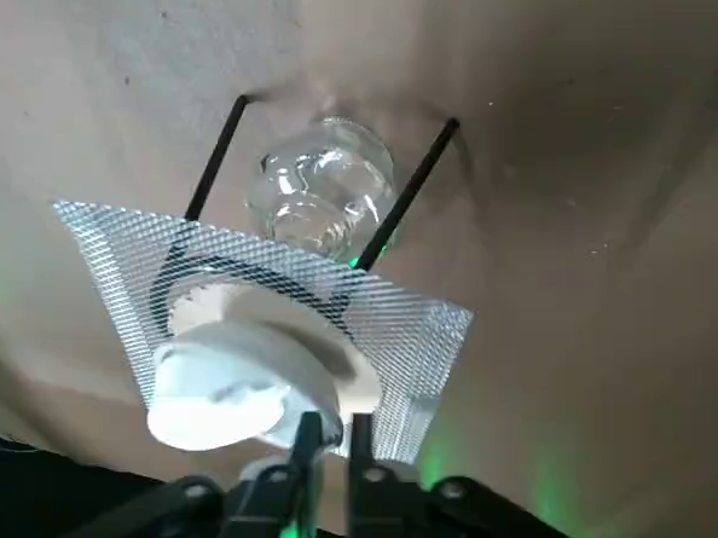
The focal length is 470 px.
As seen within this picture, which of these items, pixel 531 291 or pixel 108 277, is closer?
pixel 108 277

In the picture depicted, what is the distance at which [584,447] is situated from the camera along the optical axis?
396 millimetres

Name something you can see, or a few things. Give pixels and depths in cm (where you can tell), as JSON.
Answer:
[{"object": "clear glass burner", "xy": [320, 191]}, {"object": "crucible", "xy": [236, 385], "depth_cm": 13.9}]

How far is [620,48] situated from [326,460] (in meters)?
0.506

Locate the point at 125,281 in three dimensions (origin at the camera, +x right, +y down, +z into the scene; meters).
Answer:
(-0.080, 0.004, 0.159)

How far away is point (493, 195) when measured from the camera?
0.809 feet

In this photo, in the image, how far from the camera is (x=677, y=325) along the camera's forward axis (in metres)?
0.277

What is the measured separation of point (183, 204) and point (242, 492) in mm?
244

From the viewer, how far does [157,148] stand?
28.2 centimetres

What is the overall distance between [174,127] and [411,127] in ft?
0.450

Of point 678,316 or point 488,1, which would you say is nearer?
point 488,1

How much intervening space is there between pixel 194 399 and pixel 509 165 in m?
0.180

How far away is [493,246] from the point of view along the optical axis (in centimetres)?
27.0

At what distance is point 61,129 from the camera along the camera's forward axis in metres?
0.292

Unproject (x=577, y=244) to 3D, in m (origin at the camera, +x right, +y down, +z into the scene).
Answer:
(0.120, -0.013, 0.254)

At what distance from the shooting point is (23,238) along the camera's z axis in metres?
0.386

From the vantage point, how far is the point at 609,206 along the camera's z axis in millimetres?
234

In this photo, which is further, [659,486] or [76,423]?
[76,423]
